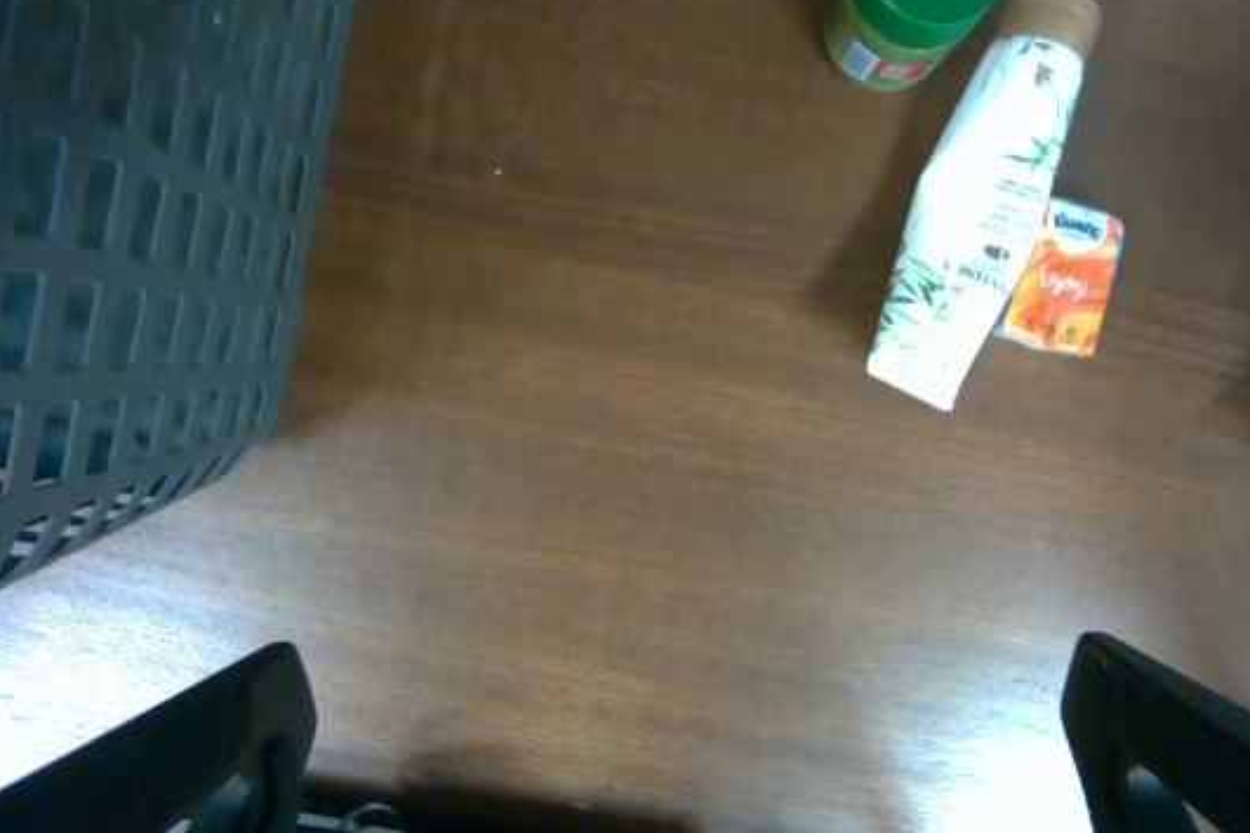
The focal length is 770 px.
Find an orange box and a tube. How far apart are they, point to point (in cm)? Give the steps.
Orange box: at (1060, 300), depth ≈ 40.0 cm
Tube: at (978, 217), depth ≈ 38.9 cm
Difference across the image ≈ 6.2 cm
Depth difference = 40.0 - 38.9 = 1.1 cm
Distance = √(difference across the image² + depth difference²) = √(6.2² + 1.1²) = 6.3 cm
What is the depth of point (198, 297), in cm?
30.0
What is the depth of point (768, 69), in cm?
41.3
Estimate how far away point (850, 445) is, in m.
0.425
